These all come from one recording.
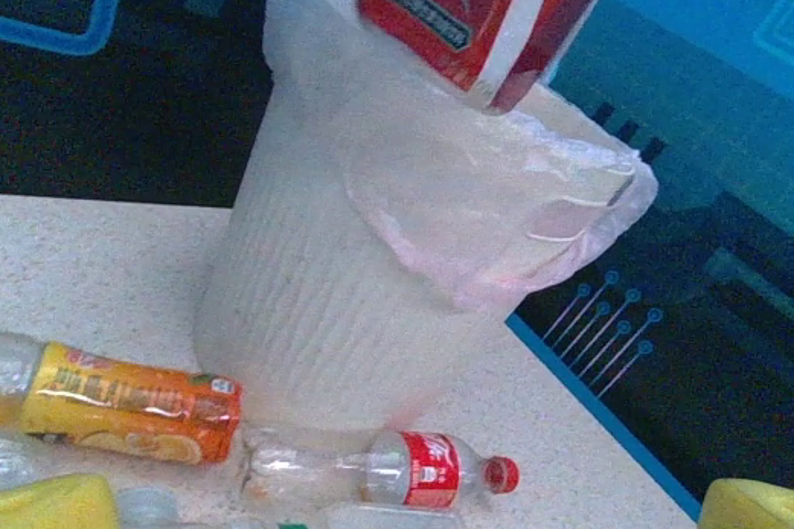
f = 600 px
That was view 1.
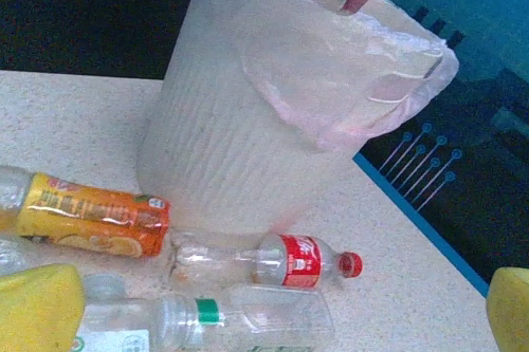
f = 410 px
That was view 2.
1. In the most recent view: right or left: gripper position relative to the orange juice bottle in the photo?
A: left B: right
B
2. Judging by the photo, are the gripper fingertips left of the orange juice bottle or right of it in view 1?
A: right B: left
A
